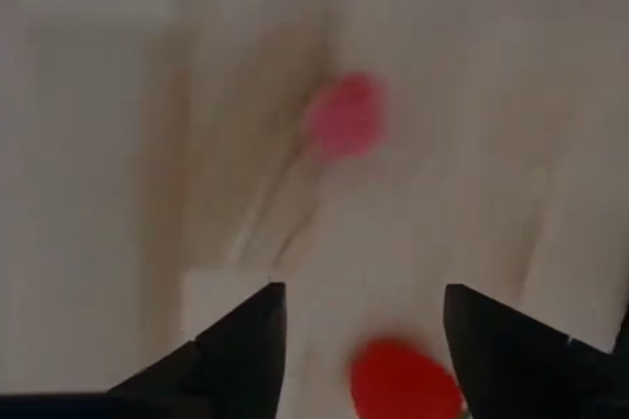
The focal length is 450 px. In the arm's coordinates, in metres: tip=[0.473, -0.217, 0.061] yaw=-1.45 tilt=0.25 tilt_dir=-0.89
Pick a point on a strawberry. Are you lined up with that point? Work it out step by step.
Strawberry: at (402, 400)
Where the gripper would land: (319, 247)
Error right in the image ≈ 0.026 m
Error up in the image ≈ -0.052 m
Image right, in the arm's axes = (cos(yaw), sin(yaw)) = (cos(-1.45), sin(-1.45)) = (0.121, -0.993)
Image up, in the arm's axes = (-sin(yaw), cos(yaw)) = (0.993, 0.121)
Move = error right * image right + error up * image up = 0.026 * (0.121, -0.993) + (-0.052) * (0.993, 0.121) = (-0.048, -0.032) m
Target = tip + move = (0.473, -0.217) + (-0.048, -0.032) = (0.425, -0.249) m
Length of the move = sqrt((-0.048)^2 + (-0.032)^2) = 0.058 m
Lined up (within 0.02 m)? 0.058 >= 0.02, so no
